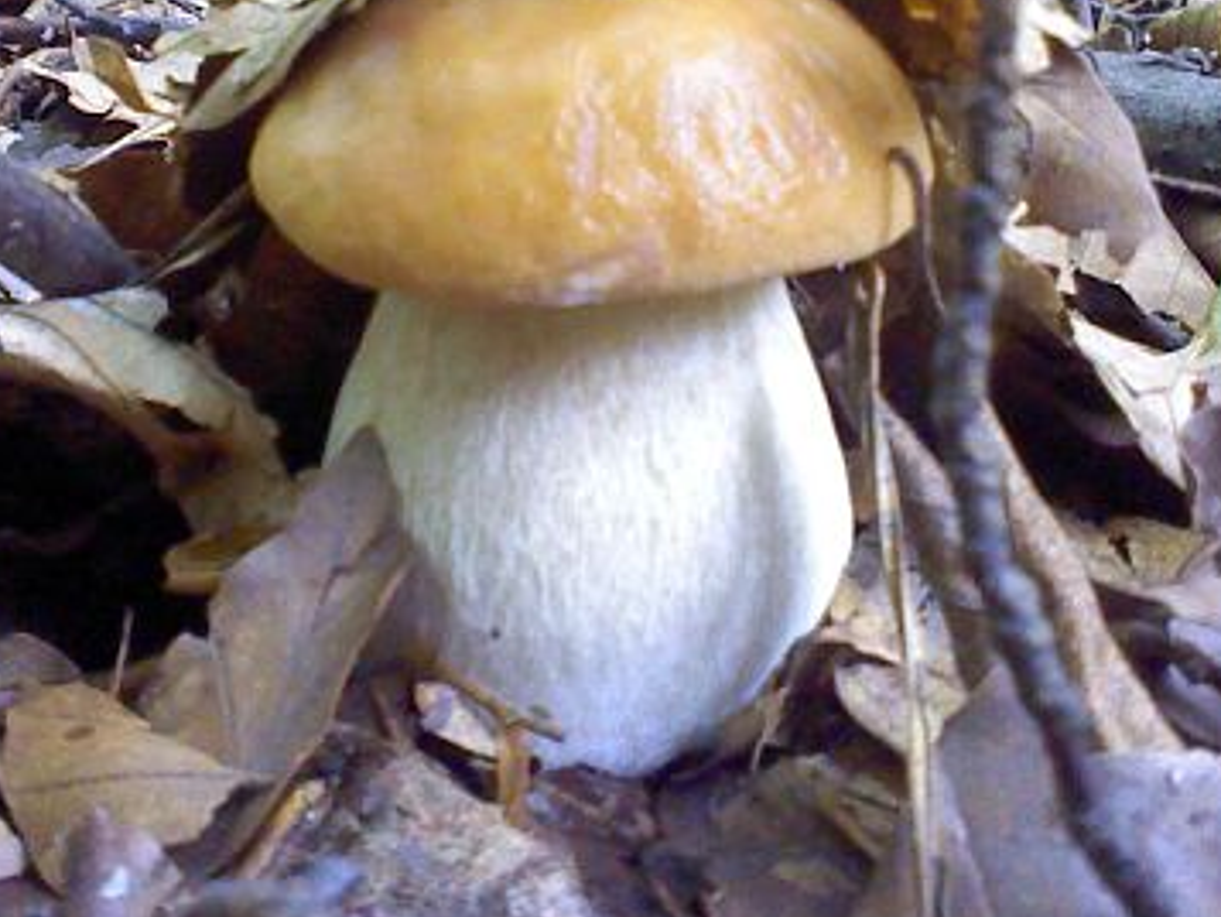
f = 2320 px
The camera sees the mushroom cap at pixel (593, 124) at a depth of 28.5 cm.
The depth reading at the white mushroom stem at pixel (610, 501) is 32.7 cm.
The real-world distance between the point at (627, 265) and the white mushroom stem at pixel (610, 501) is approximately 5.6 cm.
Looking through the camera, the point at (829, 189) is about 29.1 cm away.
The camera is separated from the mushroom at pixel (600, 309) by 32.1 cm.
